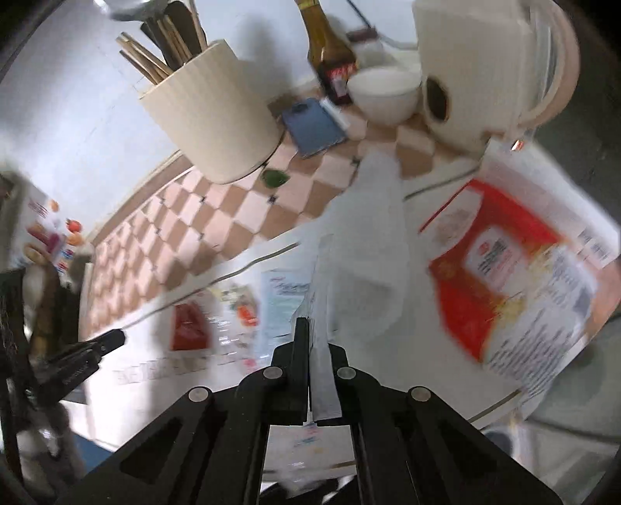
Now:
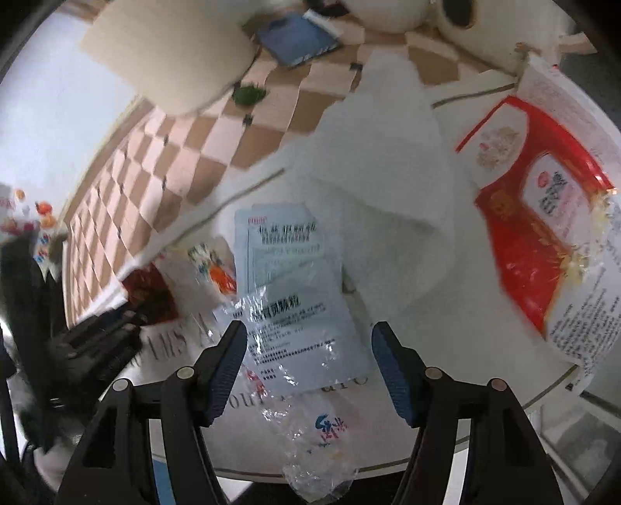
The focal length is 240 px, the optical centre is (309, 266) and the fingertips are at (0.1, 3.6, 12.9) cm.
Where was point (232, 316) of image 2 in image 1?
[252, 344]
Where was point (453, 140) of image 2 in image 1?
[418, 223]
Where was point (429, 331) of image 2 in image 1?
[386, 361]
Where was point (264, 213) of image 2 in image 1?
[283, 274]
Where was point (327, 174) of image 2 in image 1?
[327, 250]
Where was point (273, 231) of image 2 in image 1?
[289, 287]
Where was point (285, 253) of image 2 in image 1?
[294, 301]
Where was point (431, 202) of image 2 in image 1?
[390, 271]
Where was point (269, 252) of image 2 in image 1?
[283, 299]
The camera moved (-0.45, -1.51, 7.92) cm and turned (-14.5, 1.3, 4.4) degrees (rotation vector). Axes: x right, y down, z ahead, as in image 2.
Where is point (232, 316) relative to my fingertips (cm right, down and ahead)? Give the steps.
Same point in image 1: (252, 344)
Lens distortion: too large to triangulate
Depth ≈ 17.6 cm
Right of the camera ≈ -5.9 cm
Down from the camera ≈ 3.8 cm
From the fingertips = (right, down, depth) - fingertips = (-5.9, 3.8, 17.6) - (0.1, 3.6, 12.9) = (-6.0, 0.2, 4.7) cm
Would closing now pinch that exact spot? no
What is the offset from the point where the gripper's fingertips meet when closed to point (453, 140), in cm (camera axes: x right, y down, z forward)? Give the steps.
Same point in image 1: (418, 223)
Lens distortion: too large to triangulate
Depth ≈ 13.4 cm
Right of the camera ≈ 10.5 cm
Down from the camera ≈ -9.2 cm
From the fingertips = (right, down, depth) - fingertips = (10.5, -9.2, 13.4) - (0.1, 3.6, 12.9) = (10.4, -12.8, 0.5) cm
Would closing now pinch that exact spot? no
